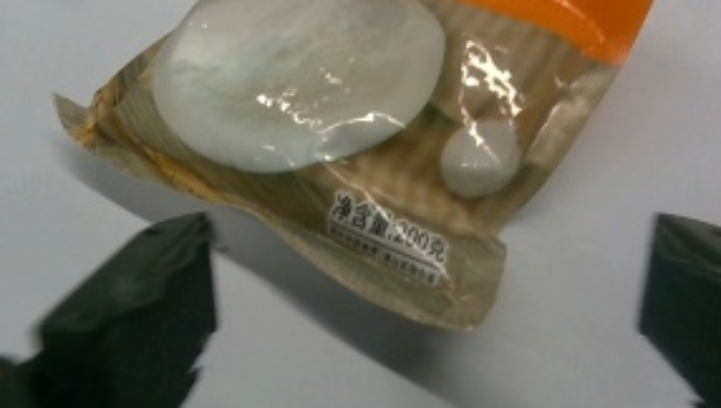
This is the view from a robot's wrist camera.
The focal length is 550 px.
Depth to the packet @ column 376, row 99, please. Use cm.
15.3cm
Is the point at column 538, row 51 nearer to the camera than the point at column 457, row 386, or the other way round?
the point at column 457, row 386
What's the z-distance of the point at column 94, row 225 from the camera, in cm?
17.2cm
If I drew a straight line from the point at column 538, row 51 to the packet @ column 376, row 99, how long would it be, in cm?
5.3cm
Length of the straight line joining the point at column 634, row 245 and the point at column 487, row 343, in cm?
5.7cm
